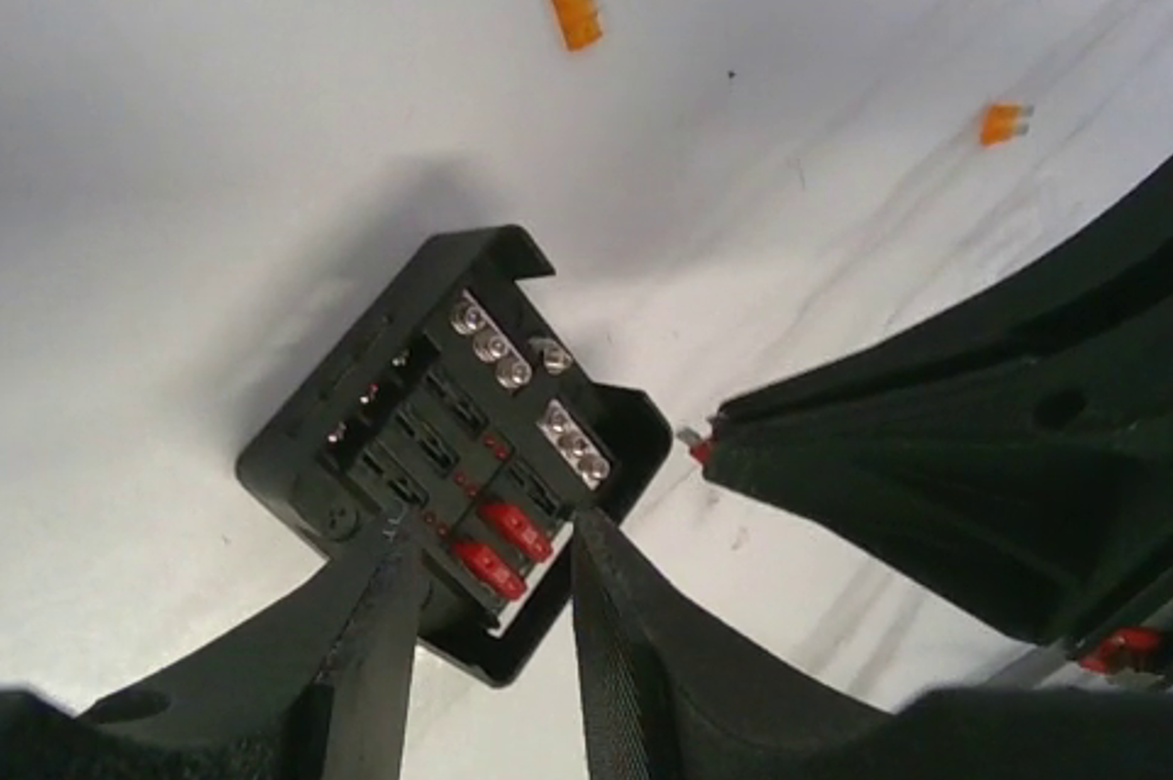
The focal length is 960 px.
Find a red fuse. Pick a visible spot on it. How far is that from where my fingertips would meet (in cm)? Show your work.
Where the fingertips would meet: pixel (458, 521), depth: about 15.0 cm
Red fuse: pixel (508, 517), depth: about 24.2 cm
Forward = object depth - fingertip depth = 24.2 - 15.0 = 9.2 cm
Right of the fingertips: about 0.9 cm
Down from the fingertips: about 1.0 cm
Straight-line distance = sqrt(forward^2 + right^2 + down^2) = sqrt(9.2^2 + 0.9^2 + 1.0^2) = 9.3 cm
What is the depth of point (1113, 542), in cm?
17.4
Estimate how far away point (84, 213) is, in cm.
20.7
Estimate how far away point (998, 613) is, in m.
0.199
